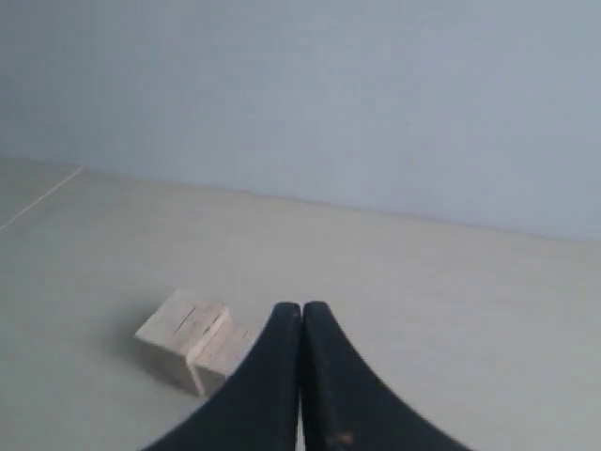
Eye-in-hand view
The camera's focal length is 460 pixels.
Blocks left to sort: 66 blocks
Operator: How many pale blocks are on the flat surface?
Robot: There are two pale blocks on the surface.
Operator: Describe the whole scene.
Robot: A couple of pale blocks sit close together on a plain beige surface, left of centre. A plain bluish-grey wall or panel stands behind the surface. A dark, pointed gripper reaches up from the bottom edge of the view.
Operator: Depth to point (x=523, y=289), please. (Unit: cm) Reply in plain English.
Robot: I'd say 59.5 cm.
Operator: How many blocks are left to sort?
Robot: 66 blocks
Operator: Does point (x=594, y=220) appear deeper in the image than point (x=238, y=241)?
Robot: No
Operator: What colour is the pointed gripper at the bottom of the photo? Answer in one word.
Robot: Black
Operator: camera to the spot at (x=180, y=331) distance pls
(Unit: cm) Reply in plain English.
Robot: The spot at (x=180, y=331) sits about 51.9 cm away.
